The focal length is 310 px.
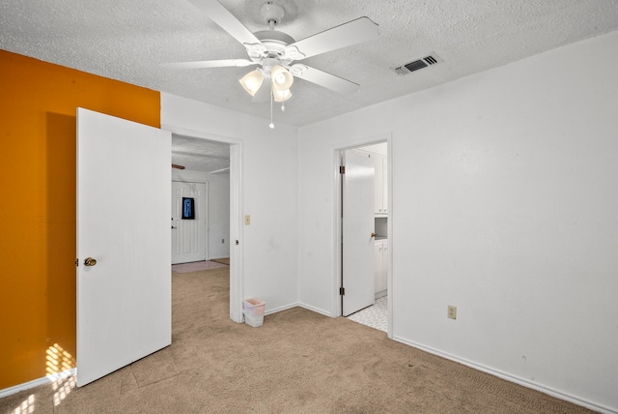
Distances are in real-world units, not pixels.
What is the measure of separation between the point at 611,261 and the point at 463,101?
1.52 m

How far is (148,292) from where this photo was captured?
8.79 ft

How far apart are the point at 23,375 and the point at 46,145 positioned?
5.47 feet

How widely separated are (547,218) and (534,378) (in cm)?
115

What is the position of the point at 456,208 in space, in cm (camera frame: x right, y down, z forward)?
(126, 1, 263)

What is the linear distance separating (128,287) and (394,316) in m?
2.41

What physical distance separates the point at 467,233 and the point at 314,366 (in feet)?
5.47

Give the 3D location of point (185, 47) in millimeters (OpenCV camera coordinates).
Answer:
(-833, -1074, 2086)

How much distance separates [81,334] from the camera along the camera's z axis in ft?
7.35

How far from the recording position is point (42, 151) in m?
2.30

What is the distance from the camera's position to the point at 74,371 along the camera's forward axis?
7.92ft

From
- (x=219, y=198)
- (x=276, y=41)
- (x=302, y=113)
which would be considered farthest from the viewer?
(x=219, y=198)

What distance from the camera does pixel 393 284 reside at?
305 cm

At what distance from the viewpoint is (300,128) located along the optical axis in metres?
4.07

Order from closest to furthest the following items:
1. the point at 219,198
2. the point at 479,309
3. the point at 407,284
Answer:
the point at 479,309 < the point at 407,284 < the point at 219,198

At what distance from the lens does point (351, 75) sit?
8.36 feet

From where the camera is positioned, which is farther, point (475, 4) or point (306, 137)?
point (306, 137)

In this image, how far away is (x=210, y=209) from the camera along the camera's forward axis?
26.7 feet

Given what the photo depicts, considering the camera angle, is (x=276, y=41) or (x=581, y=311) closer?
(x=276, y=41)

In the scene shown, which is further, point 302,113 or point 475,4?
point 302,113

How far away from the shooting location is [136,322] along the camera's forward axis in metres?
2.58

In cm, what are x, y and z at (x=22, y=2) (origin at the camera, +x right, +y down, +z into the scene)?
(-151, -108, 163)

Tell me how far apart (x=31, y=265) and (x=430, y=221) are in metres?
3.18
